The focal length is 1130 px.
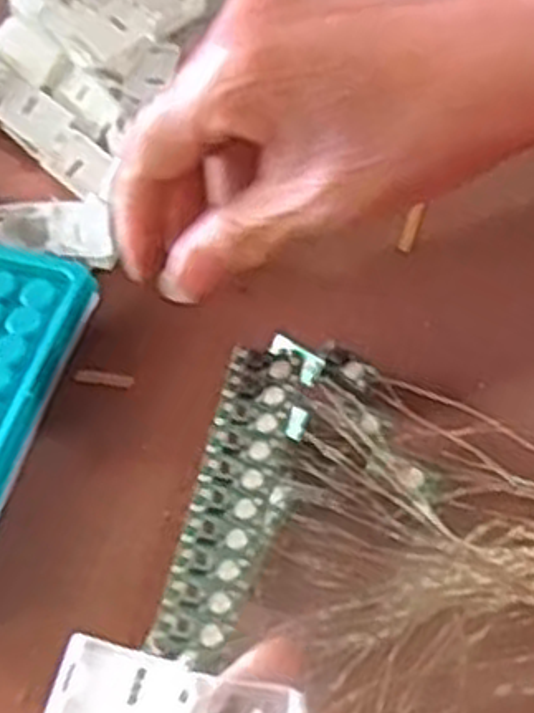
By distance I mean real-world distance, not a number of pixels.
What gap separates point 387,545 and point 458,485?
3.3cm

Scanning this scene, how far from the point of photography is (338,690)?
316 mm

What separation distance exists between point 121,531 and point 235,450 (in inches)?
2.54

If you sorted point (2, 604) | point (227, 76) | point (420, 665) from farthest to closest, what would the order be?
point (2, 604), point (420, 665), point (227, 76)

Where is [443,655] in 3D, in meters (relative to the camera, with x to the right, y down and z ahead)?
(0.051, 0.086, 0.321)

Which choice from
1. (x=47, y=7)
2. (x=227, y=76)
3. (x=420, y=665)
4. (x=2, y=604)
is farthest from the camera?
(x=47, y=7)

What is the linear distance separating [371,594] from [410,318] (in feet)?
0.356

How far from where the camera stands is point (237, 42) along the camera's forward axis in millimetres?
284

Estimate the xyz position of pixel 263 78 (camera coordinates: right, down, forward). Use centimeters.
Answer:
(-0.1, -6.9, 27.9)

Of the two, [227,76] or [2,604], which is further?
[2,604]

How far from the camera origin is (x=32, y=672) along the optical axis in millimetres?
360

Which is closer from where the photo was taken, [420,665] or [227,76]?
[227,76]

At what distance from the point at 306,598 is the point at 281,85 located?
143 mm

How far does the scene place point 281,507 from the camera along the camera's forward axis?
0.332 metres

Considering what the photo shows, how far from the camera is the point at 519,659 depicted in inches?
12.56

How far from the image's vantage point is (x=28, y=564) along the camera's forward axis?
377mm

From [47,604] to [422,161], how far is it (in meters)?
0.191

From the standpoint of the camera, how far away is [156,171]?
0.303 metres

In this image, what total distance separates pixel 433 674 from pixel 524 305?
0.136 m

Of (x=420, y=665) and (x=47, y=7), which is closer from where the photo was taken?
(x=420, y=665)

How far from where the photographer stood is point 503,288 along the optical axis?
393 mm

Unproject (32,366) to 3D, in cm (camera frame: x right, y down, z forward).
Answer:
(-7.9, 0.3, 38.9)

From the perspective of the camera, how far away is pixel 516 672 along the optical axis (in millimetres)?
319
